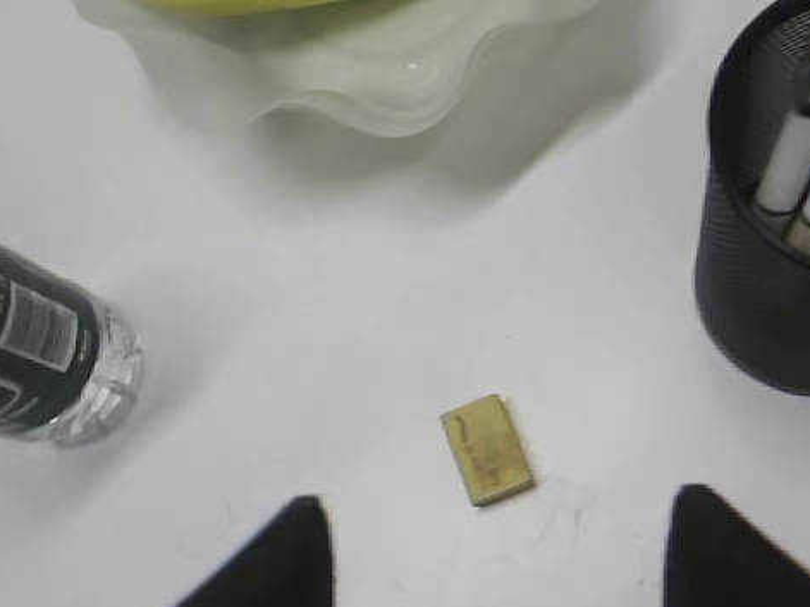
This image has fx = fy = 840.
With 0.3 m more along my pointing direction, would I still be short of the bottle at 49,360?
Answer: No.
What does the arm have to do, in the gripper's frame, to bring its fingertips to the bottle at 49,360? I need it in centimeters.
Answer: Go 13.6 cm left, 2.9 cm down and 14.4 cm forward.
